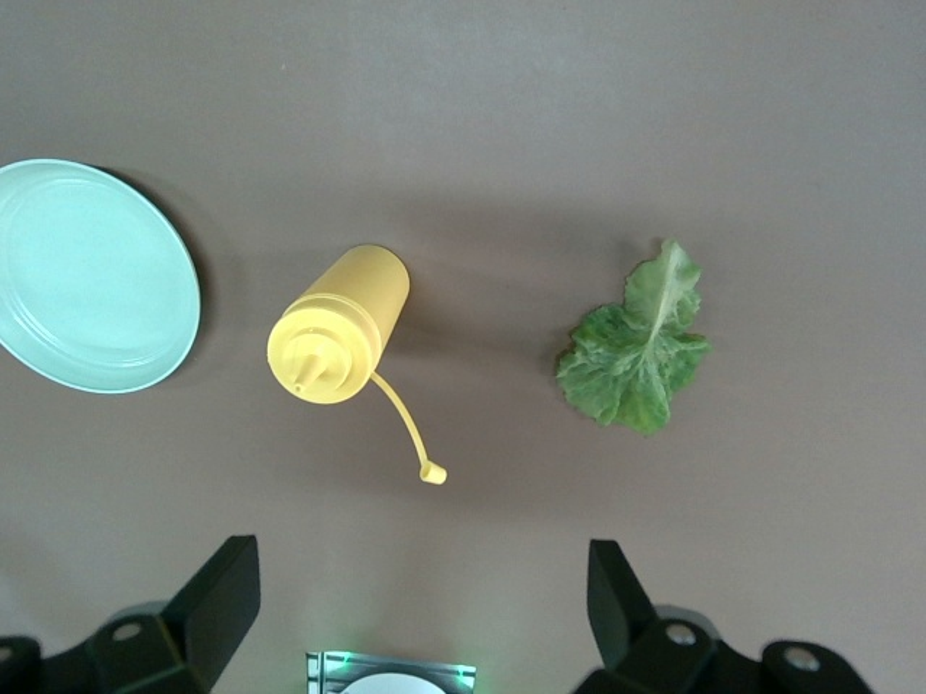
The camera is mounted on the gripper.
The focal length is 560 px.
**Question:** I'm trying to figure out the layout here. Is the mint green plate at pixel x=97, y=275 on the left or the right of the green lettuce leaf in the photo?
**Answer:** left

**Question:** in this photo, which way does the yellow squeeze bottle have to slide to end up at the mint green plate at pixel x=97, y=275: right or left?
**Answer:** left

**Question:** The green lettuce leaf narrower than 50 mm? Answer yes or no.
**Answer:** No.

